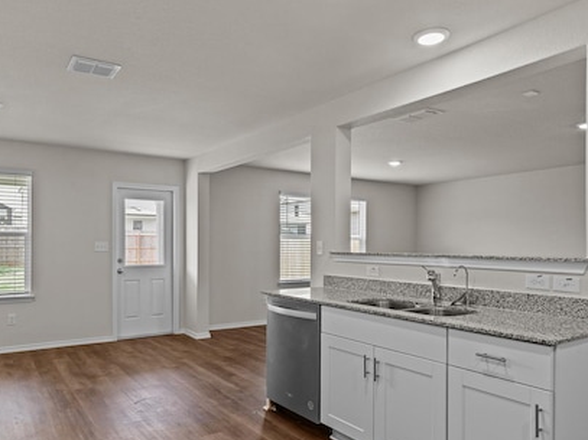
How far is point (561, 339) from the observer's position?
1.90 m

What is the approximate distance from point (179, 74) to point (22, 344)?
3926 millimetres

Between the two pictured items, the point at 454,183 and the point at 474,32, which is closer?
the point at 474,32

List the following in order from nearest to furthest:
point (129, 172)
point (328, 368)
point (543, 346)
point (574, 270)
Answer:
point (543, 346) → point (574, 270) → point (328, 368) → point (129, 172)

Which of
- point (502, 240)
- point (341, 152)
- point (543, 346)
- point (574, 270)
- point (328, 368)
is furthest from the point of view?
point (502, 240)

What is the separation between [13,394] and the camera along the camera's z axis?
3.82 metres

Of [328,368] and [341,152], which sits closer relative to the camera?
[328,368]

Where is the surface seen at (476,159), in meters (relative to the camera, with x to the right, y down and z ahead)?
(2.51, -0.83, 6.83)

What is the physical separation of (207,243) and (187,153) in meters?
1.20

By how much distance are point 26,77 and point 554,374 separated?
3628 mm

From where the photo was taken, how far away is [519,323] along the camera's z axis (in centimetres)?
226

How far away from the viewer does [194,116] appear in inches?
174

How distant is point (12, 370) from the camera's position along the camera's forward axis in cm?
454

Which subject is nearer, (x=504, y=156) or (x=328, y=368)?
(x=328, y=368)

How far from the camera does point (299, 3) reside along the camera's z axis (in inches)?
96.3

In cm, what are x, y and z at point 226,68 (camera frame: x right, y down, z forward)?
(-47, -103, 329)

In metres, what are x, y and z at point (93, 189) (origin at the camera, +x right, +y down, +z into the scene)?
(-2.51, -0.38, 5.86)

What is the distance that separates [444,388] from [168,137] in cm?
401

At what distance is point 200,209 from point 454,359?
14.8 feet

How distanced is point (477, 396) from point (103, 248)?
4.97 meters

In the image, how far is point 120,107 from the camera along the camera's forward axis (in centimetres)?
411

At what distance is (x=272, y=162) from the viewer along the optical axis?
6809mm

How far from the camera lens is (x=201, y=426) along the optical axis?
3230 millimetres
